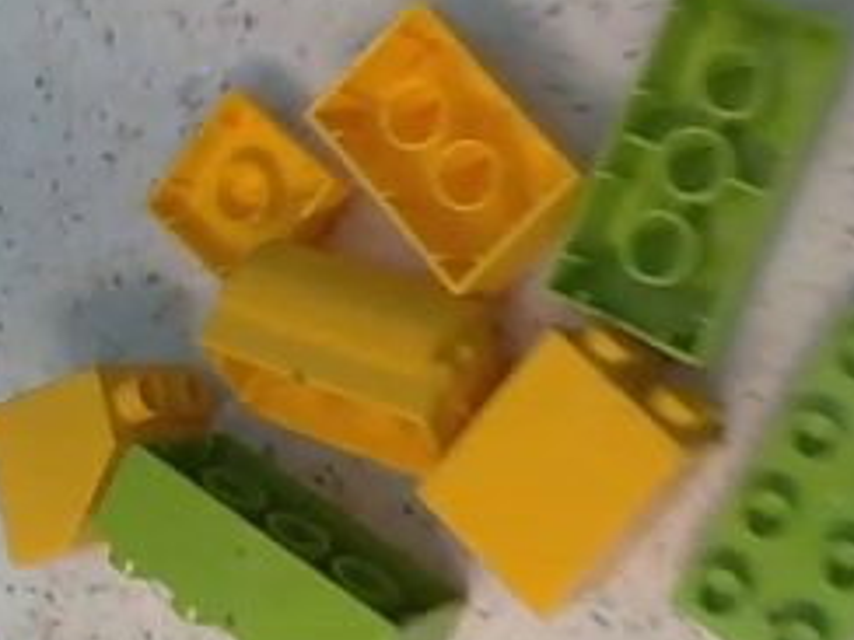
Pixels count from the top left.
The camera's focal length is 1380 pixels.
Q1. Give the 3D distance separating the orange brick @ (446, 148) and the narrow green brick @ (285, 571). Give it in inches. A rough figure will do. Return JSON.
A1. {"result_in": 3}

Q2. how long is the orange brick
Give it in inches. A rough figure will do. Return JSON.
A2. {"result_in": 2}

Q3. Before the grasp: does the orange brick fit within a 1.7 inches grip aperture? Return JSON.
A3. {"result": true}

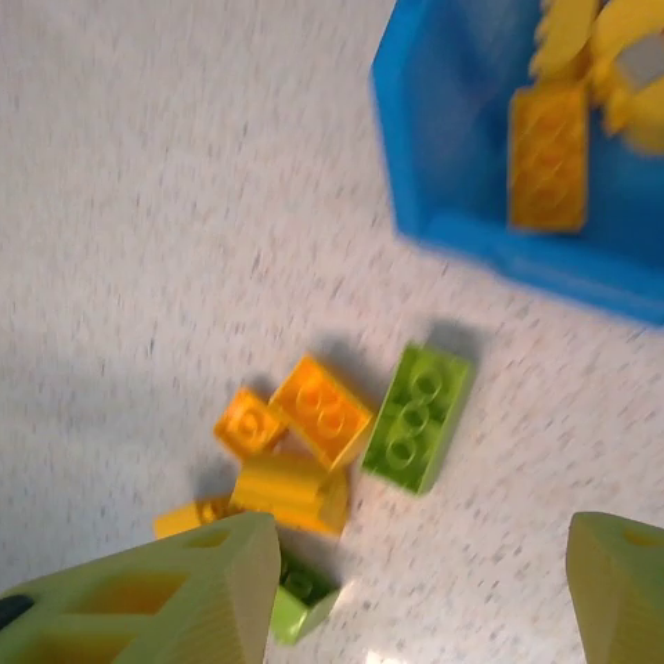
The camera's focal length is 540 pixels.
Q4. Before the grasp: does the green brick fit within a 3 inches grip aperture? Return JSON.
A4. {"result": true}

